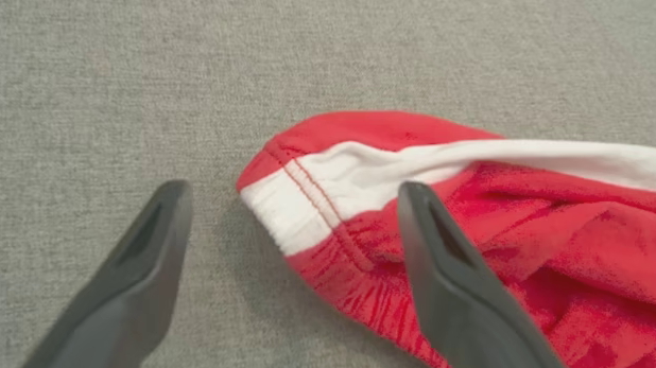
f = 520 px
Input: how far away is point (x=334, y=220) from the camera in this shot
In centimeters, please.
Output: The depth is 13.1 cm.
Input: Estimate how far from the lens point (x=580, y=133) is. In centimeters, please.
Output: It's roughly 24.6 cm from the lens.
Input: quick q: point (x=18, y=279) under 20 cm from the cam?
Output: Yes
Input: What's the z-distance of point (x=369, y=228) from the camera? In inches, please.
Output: About 5.1 in from the camera.
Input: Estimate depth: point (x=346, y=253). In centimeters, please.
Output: Approximately 13.1 cm.
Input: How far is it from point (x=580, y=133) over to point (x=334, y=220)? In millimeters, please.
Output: I get 165 mm.
